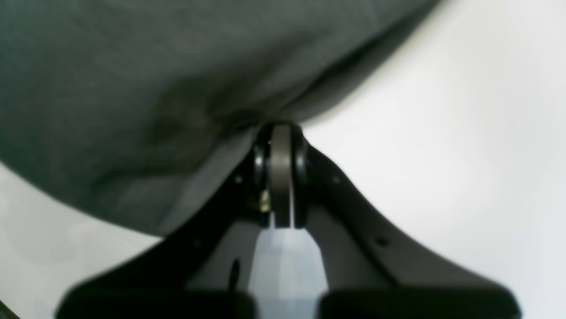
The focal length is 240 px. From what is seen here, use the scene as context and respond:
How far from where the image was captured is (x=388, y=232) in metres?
0.061

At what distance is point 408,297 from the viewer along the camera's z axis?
0.124 ft

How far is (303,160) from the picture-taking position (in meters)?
0.091

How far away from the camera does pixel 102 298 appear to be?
0.124 ft

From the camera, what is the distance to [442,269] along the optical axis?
50 mm

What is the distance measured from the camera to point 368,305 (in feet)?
0.125

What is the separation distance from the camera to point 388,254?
5.4cm

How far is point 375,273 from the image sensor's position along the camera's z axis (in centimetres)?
5.1
